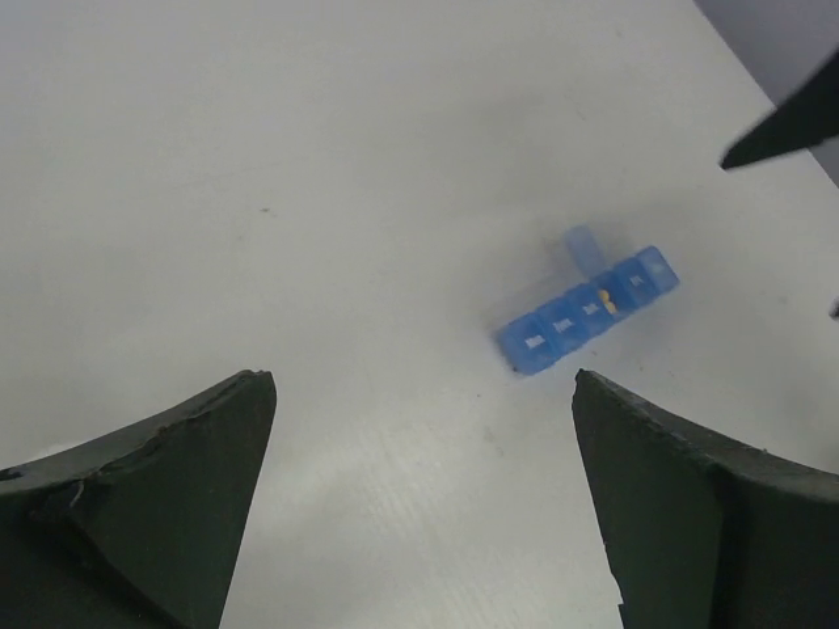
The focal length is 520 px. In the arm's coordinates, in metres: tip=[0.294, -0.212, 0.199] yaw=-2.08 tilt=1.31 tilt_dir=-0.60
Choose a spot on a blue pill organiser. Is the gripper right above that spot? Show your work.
Blue pill organiser: at (564, 324)
Where the gripper would land: (326, 466)
Gap right in the image ≈ 0.159 m
Gap up in the image ≈ 0.106 m
Image right, in the arm's axes = (cos(yaw), sin(yaw)) = (cos(-2.08), sin(-2.08)) = (-0.487, -0.873)
Image up, in the arm's axes = (-sin(yaw), cos(yaw)) = (0.873, -0.487)
Move = gap right * image right + gap up * image up = 0.159 * (-0.487, -0.873) + 0.106 * (0.873, -0.487) = (0.015, -0.190) m
New position = tip + move = (0.294, -0.212) + (0.015, -0.190) = (0.309, -0.402) m
Length of the move = sqrt(0.015^2 + (-0.190)^2) = 0.191 m
Lined up (within 0.02 m)? 0.191 >= 0.02, so no
